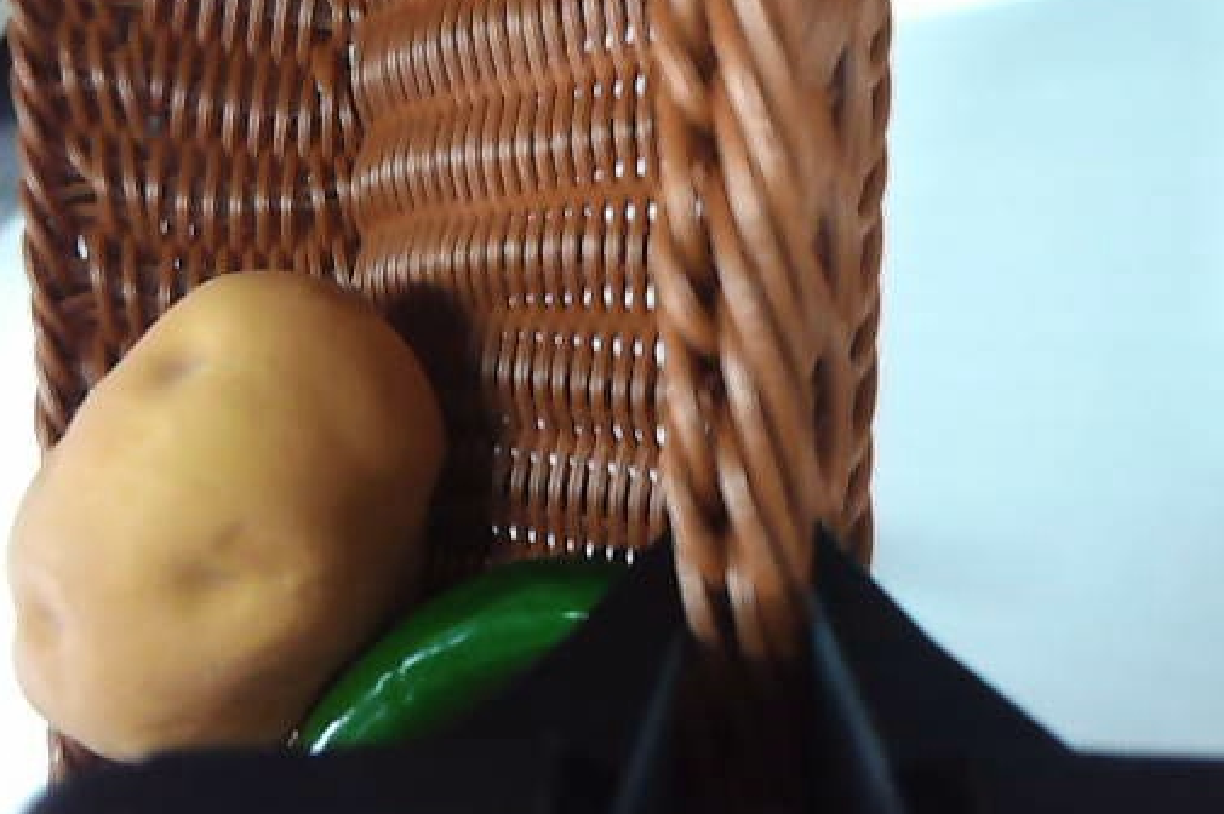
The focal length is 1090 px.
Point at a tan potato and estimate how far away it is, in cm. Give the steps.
Position in the image: (216, 539)
Edge pixels: (83, 405), (360, 645)
Size in pixels = √((360 - 83)² + (645 - 405)²) = 367 px
Real size ≈ 5.9 cm
Depth = focal length · real size / size in pixels = 1090 · 5.9 / 367 = 17.5 cm
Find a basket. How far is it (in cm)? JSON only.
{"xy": [490, 39], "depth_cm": 21.8}
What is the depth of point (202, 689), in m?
0.166
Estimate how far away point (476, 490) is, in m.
0.218
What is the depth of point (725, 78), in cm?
10.3
